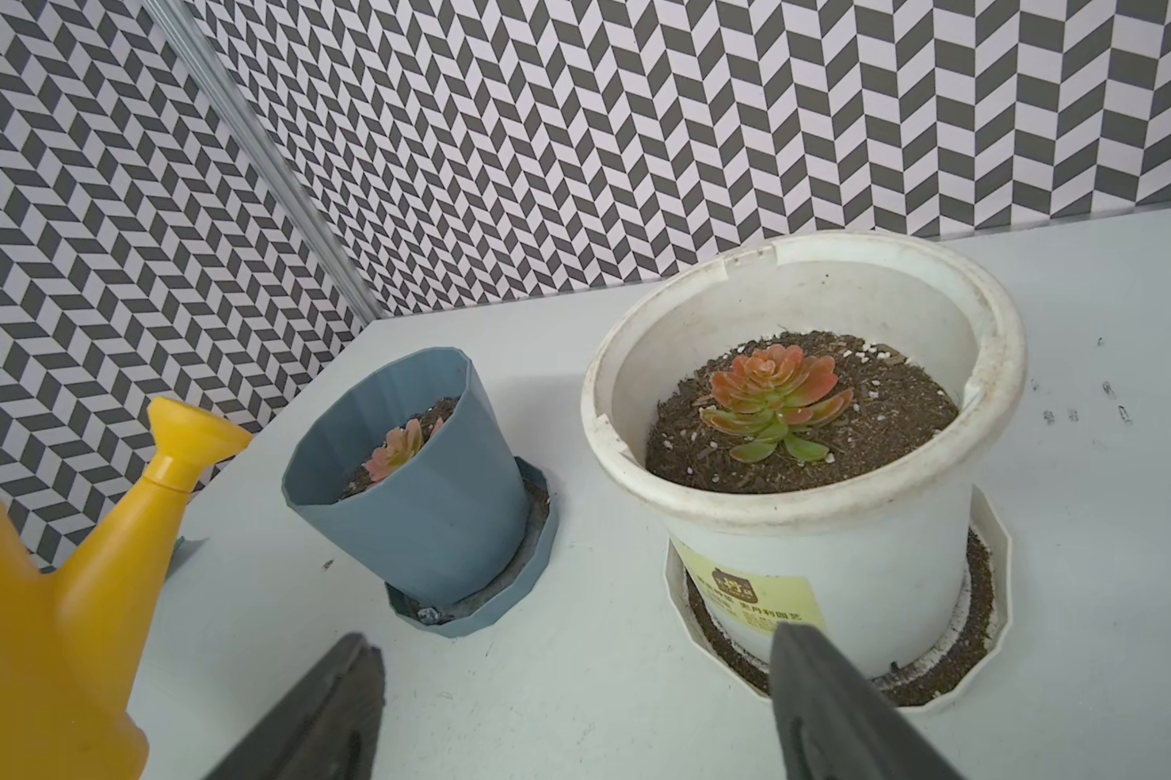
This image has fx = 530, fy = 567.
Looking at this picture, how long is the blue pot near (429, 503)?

18.6 cm.

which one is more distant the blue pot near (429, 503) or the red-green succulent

The blue pot.

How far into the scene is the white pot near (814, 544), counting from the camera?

17.4 cm.

